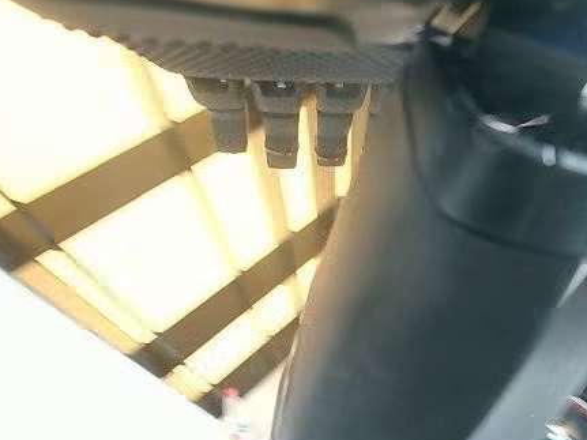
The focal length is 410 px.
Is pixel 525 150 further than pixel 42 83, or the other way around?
pixel 42 83

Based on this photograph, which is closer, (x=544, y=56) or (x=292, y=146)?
(x=544, y=56)

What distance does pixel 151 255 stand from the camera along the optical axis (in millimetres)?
817

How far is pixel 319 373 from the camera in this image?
3.20 inches

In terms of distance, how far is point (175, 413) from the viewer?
71.5cm

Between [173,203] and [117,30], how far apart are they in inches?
28.47

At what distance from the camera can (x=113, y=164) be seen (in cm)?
64.2

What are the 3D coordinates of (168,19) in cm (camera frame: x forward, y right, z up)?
(5.8, -1.7, 2.8)

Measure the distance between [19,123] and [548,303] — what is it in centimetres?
61.8

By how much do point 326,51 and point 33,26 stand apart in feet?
1.755

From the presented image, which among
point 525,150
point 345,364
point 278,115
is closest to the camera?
point 525,150

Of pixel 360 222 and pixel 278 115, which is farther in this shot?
pixel 278 115

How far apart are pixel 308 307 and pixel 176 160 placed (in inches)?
26.09

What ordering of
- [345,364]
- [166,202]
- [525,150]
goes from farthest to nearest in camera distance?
1. [166,202]
2. [345,364]
3. [525,150]

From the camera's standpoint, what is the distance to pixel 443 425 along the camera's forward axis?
0.248 ft

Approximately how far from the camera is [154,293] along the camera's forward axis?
2.933 ft

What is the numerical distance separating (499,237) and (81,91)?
1.984 feet

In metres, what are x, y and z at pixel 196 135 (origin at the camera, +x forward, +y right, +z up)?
(0.701, -0.160, 0.140)

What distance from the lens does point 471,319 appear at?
0.060 metres

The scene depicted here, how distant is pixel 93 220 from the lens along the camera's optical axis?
687 millimetres

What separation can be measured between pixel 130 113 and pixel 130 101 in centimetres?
1.9

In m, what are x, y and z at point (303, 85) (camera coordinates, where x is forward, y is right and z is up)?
(0.102, 0.002, 0.034)

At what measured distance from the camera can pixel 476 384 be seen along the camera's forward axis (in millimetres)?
69
